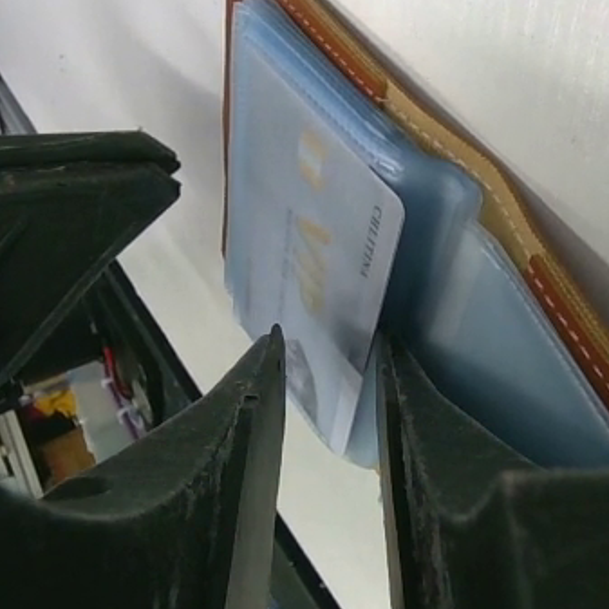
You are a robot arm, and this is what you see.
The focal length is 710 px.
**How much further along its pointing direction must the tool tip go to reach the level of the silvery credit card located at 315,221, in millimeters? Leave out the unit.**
19

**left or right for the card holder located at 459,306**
right

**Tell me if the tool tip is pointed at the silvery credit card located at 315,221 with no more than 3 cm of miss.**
yes

